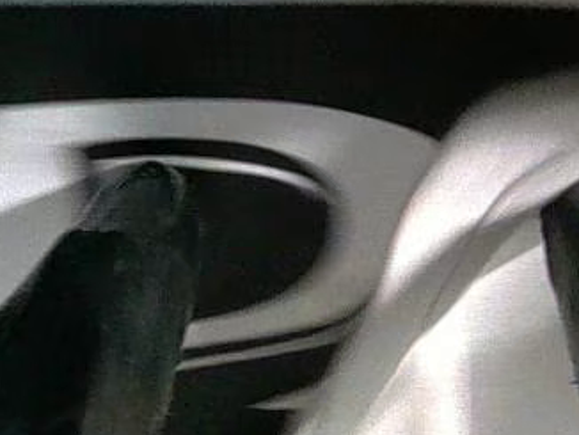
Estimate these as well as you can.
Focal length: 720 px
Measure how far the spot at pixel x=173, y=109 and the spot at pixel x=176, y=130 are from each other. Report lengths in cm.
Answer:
Best guess: 0.3 centimetres.
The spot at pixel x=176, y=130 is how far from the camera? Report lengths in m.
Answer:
I'd say 0.096 metres.
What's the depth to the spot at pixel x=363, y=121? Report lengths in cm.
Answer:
Its depth is about 9.6 centimetres.
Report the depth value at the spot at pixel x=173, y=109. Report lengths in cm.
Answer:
It's about 9.3 centimetres away.
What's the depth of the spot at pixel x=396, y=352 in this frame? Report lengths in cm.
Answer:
The spot at pixel x=396, y=352 sits about 12.7 centimetres away.
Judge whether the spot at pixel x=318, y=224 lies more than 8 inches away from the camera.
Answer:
no
